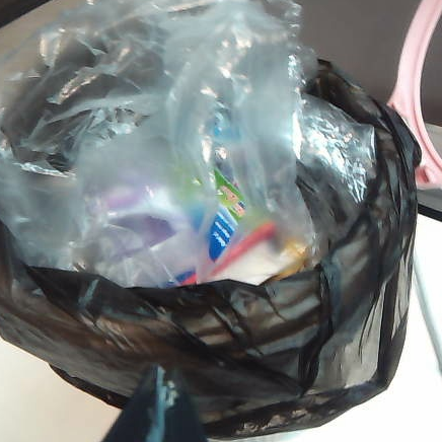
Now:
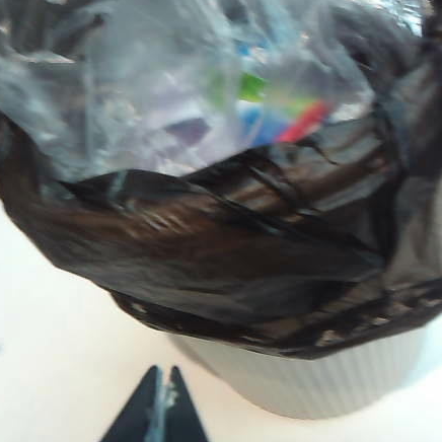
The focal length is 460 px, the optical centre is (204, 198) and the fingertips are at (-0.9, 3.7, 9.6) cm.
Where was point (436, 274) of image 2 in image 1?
[336, 385]
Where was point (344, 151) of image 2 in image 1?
[290, 307]
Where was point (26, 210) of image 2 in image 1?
out of view
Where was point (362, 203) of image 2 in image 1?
[296, 350]
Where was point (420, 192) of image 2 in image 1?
[339, 341]
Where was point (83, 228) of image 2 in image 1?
[48, 329]
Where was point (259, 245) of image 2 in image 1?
[206, 373]
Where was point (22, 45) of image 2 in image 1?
[13, 129]
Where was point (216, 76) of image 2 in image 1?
[195, 213]
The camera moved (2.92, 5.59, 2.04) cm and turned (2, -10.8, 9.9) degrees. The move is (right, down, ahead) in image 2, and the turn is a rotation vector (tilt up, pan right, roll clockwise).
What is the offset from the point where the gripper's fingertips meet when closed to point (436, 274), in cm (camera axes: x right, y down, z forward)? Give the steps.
Match in image 1: (336, 385)
Lens distortion: small
Without the rotation = (336, 385) rotated by (-2, 10.8, -9.9) degrees = (475, 385)
Parallax in y = 385 - 274 = 111 px
Pixels from centre = 385 - 198 = 187 px
Depth = (focal length * move down - pixels from centre * move ahead) / parallax = (460 * 5.59 - 187 * 2.04) / 111 = (2571.4 - 381.48) / 111 = 2189.92 / 111 = 19.7 cm
Right of the camera = (x - centre x) * depth / focal length = (436 - 204) * 19.7 / 460 = 9.9 cm
Down from the camera = (y - centre y) * depth / focal length = (274 - 198) * 19.7 / 460 = 3.3 cm
Offset = (right, down, depth) - fingertips = (9.9, 3.3, 19.7) - (-0.9, 3.7, 9.6) = (10.8, -0.4, 10.1) cm
Between the fingers? no
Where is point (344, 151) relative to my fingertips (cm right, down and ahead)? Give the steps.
Match in image 1: (290, 307)
Lens distortion: small
Without the rotation = (290, 307) rotated by (-2, 10.8, -9.9) degrees = (406, 306)
Parallax in y = 306 - 151 = 155 px
Pixels from centre = 306 - 198 = 108 px
Depth = (focal length * move down - pixels from centre * move ahead) / parallax = (460 * 5.59 - 108 * 2.04) / 155 = (2571.4 - 220.32) / 155 = 2351.08 / 155 = 15.2 cm
Right of the camera = (x - centre x) * depth / focal length = (344 - 204) * 15.2 / 460 = 4.6 cm
Down from the camera = (y - centre y) * depth / focal length = (151 - 198) * 15.2 / 460 = -1.6 cm
Offset = (right, down, depth) - fingertips = (4.6, -1.6, 15.2) - (-0.9, 3.7, 9.6) = (5.5, -5.3, 5.6) cm
Between the fingers? no
